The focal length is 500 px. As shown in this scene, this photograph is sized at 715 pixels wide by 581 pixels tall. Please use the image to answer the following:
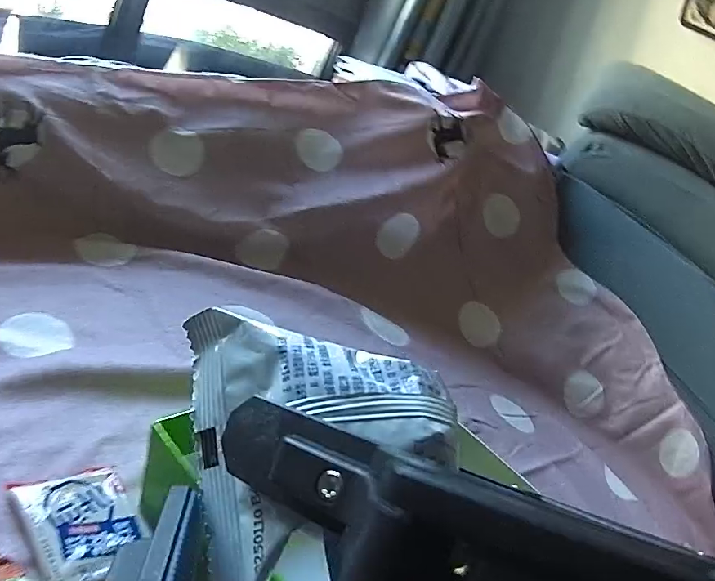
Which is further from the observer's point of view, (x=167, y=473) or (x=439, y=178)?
(x=439, y=178)

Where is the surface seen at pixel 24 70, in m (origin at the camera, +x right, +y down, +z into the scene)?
(-0.372, -0.285, 0.462)

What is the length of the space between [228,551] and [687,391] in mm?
765

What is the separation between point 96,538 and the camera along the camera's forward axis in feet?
0.69

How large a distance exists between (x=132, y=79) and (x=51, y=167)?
0.577ft

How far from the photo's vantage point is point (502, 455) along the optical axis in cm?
48.7

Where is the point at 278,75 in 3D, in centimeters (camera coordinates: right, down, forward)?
(-21.2, -65.9, 141.5)

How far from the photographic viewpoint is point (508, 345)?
2.384 feet

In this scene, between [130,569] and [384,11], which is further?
[384,11]

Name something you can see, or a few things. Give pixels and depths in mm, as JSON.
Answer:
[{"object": "white-blue sachet", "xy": [78, 529], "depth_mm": 210}, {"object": "grey sofa", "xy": [660, 268], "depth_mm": 765}]

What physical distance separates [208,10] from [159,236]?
0.96 m

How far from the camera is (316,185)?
658 mm

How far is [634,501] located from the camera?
1.752 ft

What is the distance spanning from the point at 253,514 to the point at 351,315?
0.49 metres

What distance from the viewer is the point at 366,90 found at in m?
0.73

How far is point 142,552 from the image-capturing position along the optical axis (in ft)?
0.26

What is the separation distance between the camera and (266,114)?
0.66 meters

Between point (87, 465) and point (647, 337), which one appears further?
point (647, 337)
